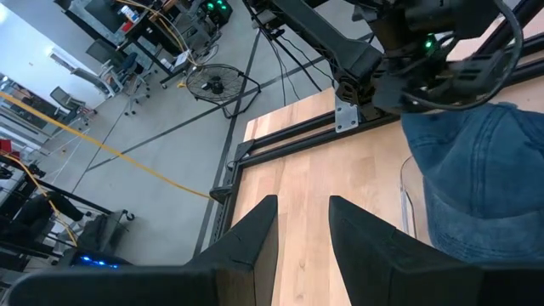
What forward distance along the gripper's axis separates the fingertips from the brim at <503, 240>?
0.114 metres
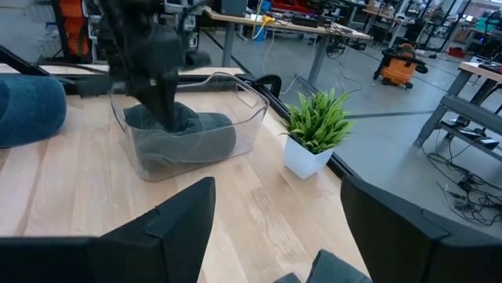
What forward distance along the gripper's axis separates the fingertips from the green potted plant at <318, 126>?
0.307 metres
